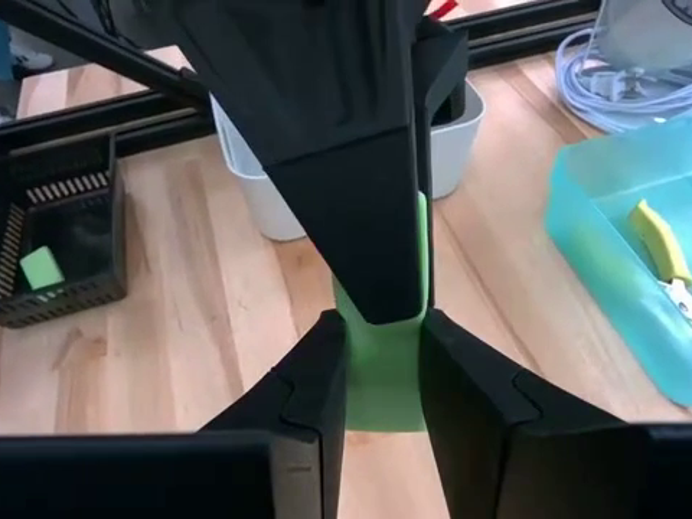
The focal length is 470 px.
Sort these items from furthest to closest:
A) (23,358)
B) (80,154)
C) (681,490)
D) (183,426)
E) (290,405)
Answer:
(80,154) > (23,358) > (183,426) > (290,405) > (681,490)

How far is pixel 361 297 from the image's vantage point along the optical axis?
0.092 metres

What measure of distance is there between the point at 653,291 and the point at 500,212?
0.463 feet

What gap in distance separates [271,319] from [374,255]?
10.37 inches

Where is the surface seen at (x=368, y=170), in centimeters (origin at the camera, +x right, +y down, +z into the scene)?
(0.4, -1.6, 8.6)

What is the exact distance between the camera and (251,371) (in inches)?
12.60

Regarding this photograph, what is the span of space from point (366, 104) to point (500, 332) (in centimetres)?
27.5

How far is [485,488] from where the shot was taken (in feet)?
0.244

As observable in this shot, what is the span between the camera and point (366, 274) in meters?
0.091

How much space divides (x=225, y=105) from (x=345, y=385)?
0.056 m

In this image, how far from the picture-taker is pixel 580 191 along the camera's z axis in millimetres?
314

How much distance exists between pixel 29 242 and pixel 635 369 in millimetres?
471

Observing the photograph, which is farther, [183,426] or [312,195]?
[183,426]

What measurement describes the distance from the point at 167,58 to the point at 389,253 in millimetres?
546

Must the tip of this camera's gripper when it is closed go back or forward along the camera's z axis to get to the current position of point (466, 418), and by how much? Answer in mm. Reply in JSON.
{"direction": "back", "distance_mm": 29}

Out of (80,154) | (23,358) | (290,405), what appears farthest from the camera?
(80,154)

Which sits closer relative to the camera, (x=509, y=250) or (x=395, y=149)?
(x=395, y=149)

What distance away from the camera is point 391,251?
0.089m

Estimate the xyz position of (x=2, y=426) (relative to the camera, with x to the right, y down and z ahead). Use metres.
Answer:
(-0.227, 0.110, 0.306)

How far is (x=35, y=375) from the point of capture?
0.327 meters

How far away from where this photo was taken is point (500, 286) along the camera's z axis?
0.348 m

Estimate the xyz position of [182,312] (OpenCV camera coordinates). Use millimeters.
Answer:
(-122, 39, 350)

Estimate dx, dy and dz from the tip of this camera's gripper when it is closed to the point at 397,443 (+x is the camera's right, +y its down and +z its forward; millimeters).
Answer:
(21, 94, 178)

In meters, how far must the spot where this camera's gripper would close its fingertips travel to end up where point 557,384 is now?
0.240

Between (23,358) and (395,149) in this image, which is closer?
(395,149)

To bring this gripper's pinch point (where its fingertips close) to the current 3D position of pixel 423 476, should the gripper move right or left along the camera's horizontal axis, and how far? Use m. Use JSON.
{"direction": "right", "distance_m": 0.035}

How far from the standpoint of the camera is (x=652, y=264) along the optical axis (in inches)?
13.69
